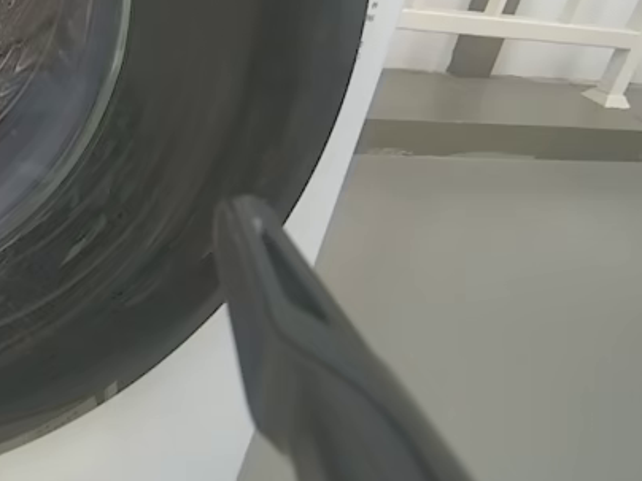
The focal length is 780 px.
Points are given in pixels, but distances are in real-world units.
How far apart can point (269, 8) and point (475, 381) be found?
2.352 ft

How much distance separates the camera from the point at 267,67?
326mm

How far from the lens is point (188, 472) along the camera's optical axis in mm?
528

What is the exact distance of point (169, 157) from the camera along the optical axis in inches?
13.19

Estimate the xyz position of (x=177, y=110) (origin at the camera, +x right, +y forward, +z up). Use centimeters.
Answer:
(-5.7, 32.6, 5.3)

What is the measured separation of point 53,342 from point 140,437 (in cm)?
15.4

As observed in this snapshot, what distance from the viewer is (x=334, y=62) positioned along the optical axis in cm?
32.7

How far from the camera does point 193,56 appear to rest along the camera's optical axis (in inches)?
12.39

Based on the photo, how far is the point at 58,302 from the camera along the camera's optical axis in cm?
34.8

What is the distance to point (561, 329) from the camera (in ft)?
3.621

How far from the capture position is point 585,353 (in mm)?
1073

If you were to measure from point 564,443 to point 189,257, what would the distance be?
0.663 meters

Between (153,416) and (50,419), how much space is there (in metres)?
0.117

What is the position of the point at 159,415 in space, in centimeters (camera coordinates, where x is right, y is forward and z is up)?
(-9.5, 48.4, -10.6)

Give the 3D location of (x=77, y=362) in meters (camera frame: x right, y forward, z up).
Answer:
(-0.109, 0.359, -0.059)

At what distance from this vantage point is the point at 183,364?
0.466 metres
